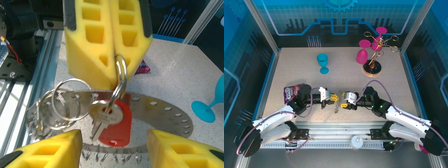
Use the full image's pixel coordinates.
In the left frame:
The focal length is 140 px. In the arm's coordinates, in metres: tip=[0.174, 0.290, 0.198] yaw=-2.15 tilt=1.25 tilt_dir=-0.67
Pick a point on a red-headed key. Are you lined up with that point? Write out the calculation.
Red-headed key: at (105, 117)
Spot straight below the gripper: (114, 136)
Gap right in the image ~ -0.011 m
Gap up in the image ~ 0.002 m
Image right, in the arm's axes = (cos(yaw), sin(yaw)) = (cos(-2.15), sin(-2.15)) = (-0.547, -0.837)
Image up, in the arm's axes = (-sin(yaw), cos(yaw)) = (0.837, -0.547)
Move = gap right * image right + gap up * image up = -0.011 * (-0.547, -0.837) + 0.002 * (0.837, -0.547) = (0.008, 0.008) m
Target = tip + move = (0.174, 0.290) + (0.008, 0.008) = (0.182, 0.298) m
Distance to move = sqrt(0.008**2 + 0.008**2) = 0.011 m
Lined up (within 0.02 m)? 0.011 < 0.02, so yes
